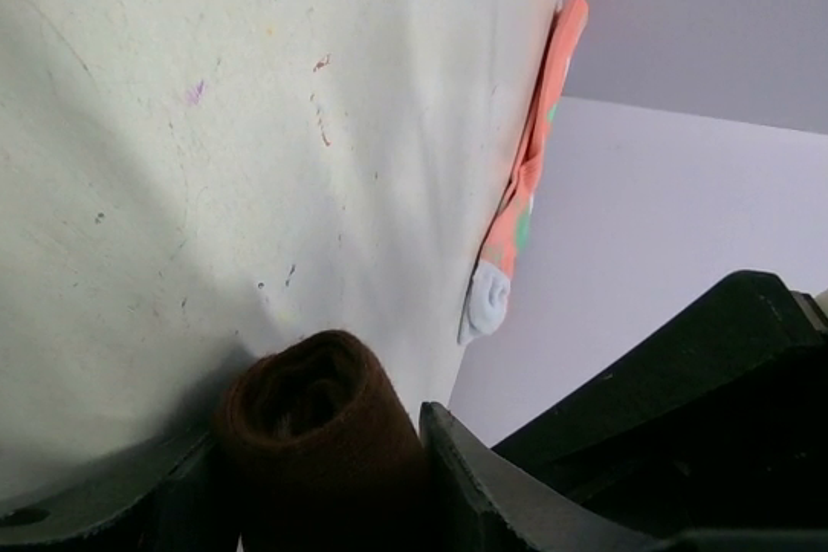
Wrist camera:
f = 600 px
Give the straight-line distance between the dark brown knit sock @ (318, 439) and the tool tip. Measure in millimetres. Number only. 39
